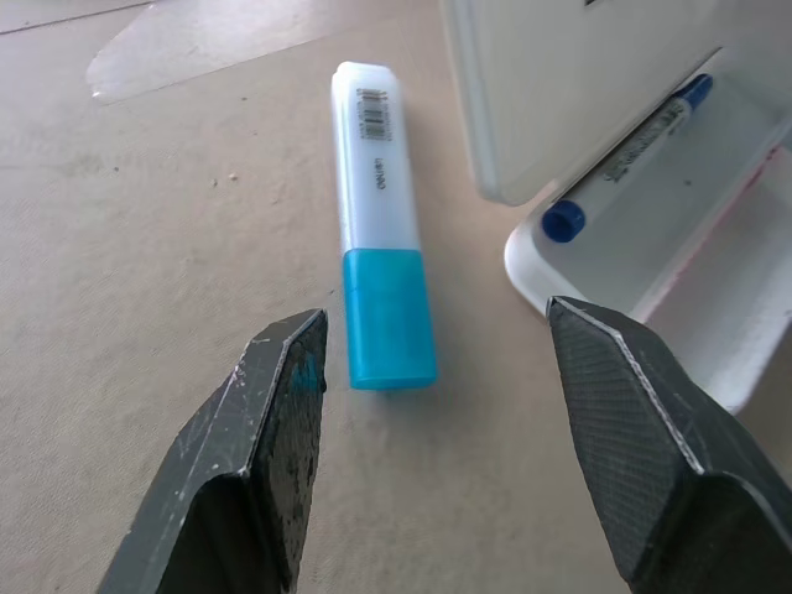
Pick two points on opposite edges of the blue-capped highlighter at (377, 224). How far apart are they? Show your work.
Real size ≈ 2.2 cm
Edges: (340, 227), (416, 222)
Size in pixels = √((416 - 340)² + (227 - 222)²) = 76 px
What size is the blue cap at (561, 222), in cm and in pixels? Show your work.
Real size ≈ 1.3 cm
Edges: (548, 236), (579, 206)
Size in pixels = √((579 - 548)² + (236 - 206)²) = 43 px
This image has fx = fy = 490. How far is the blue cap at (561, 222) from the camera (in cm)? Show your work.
Depth = focal length × real size / size in pixels = 490 × 1.3 / 43 = 14.8 cm
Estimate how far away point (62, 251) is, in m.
0.12
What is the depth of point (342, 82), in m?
0.16
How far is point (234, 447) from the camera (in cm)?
6.1
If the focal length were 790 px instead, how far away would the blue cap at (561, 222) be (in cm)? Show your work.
Depth = focal length × real size / size in pixels = 790 × 1.3 / 43 = 23.9 cm
